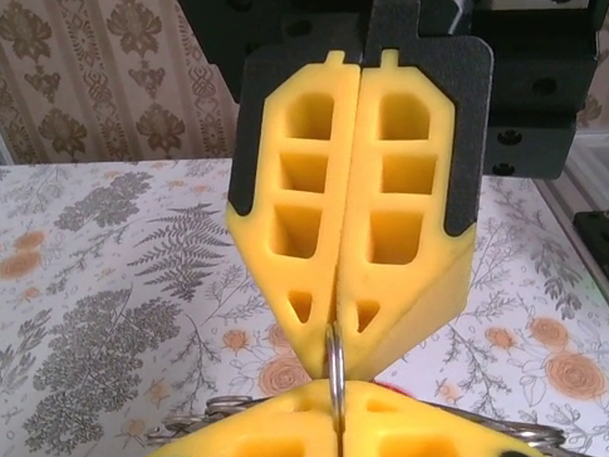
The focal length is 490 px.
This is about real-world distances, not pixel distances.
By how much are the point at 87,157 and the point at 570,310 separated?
2.161 feet

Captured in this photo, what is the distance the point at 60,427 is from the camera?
0.335 metres

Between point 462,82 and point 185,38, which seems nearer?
point 462,82

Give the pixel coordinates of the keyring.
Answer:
(335,363)

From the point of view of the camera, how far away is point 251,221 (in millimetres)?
101

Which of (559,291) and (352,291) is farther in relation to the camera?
(559,291)

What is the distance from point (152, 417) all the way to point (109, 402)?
0.119ft

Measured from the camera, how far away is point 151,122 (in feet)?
2.256

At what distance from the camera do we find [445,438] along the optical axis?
6.9cm

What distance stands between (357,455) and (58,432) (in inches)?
13.18

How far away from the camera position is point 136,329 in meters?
0.405

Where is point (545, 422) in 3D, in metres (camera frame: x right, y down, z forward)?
(0.154, 0.124, 0.304)

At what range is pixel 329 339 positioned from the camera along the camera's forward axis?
0.090m

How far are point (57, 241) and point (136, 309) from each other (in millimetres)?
158

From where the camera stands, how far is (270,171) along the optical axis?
0.102 metres

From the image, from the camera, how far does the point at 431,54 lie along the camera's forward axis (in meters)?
0.096

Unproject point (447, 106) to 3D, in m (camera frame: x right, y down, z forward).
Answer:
(0.028, -0.024, 0.093)

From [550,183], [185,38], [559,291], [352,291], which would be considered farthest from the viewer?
[185,38]
